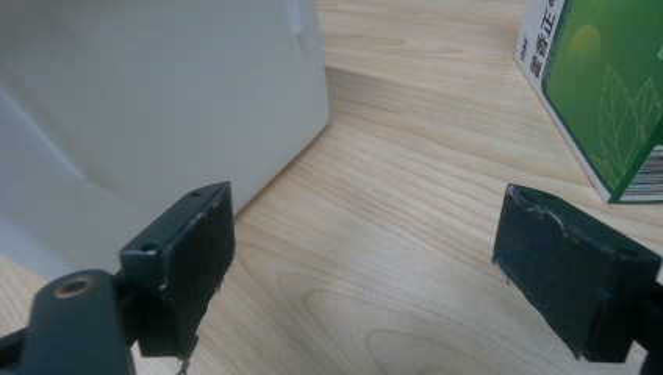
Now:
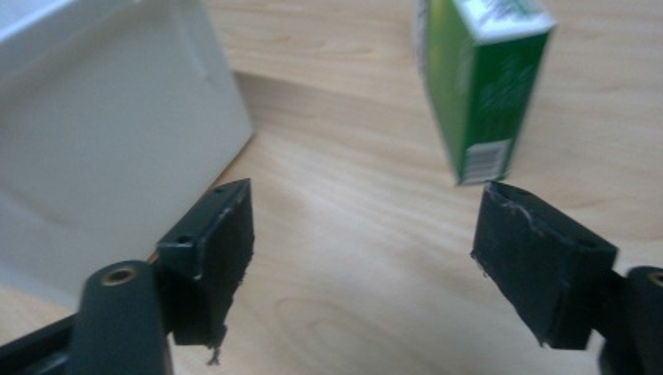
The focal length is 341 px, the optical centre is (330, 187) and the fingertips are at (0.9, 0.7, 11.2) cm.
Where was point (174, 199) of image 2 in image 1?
[236, 181]
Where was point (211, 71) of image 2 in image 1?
[304, 31]
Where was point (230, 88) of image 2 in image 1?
[319, 60]
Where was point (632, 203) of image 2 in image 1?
out of view
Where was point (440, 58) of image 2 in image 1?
[594, 41]
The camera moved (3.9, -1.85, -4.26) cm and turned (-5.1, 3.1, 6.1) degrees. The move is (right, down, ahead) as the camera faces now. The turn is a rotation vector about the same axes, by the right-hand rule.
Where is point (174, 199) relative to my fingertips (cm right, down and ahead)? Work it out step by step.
Match in image 1: (236, 181)
Lens distortion: small
Without the rotation = (236, 181) rotated by (5.1, -3.1, -6.1) degrees = (214, 161)
Disparity in x = 214 - 174 = 40 px
Pixels from centre = 214 - 330 = -116 px
Depth = (focal length × move right - pixels from centre × move ahead) / disparity = (341 × 3.9 - (-116) × (-4.26)) / 40 = (1329.9 - 494.16) / 40 = 835.74 / 40 = 20.9 cm
Right of the camera = (x - centre x) × depth / focal length = (174 - 330) × 20.9 / 341 = -9.6 cm
Down from the camera = (y - centre y) × depth / focal length = (199 - 187) × 20.9 / 341 = 0.7 cm
From the fingertips = (right, down, depth) - fingertips = (-9.6, 0.7, 20.9) - (0.9, 0.7, 11.2) = (-10.5, 0.0, 9.7) cm
Between the fingers? no
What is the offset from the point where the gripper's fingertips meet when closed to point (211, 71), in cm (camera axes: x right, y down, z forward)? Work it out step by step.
Match in image 1: (304, 31)
Lens distortion: small
Without the rotation = (304, 31) rotated by (5.1, -3.1, -6.1) degrees = (265, -4)
Disparity in y = -4 - 71 = -75 px
Pixels from centre = -4 - 187 = -191 px
Depth = (focal length × move down - pixels from centre × move ahead) / disparity = (341 × (-1.85) - (-191) × (-4.26)) / (-75) = (-630.85 - 813.66) / (-75) = -1444.51 / (-75) = 19.3 cm
Right of the camera = (x - centre x) × depth / focal length = (211 - 330) × 19.3 / 341 = -6.7 cm
Down from the camera = (y - centre y) × depth / focal length = (71 - 187) × 19.3 / 341 = -6.6 cm
From the fingertips = (right, down, depth) - fingertips = (-6.7, -6.6, 19.3) - (0.9, 0.7, 11.2) = (-7.6, -7.3, 8.1) cm
Between the fingers? no
